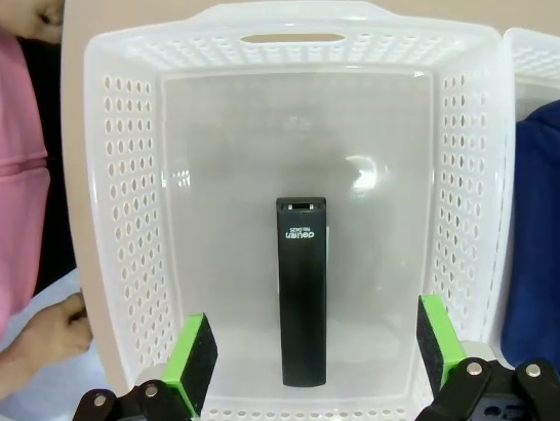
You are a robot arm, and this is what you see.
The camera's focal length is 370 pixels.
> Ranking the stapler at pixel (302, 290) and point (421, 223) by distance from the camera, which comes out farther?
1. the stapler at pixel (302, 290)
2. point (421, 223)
2
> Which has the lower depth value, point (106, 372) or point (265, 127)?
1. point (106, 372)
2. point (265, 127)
2
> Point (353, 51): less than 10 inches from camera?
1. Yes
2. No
1
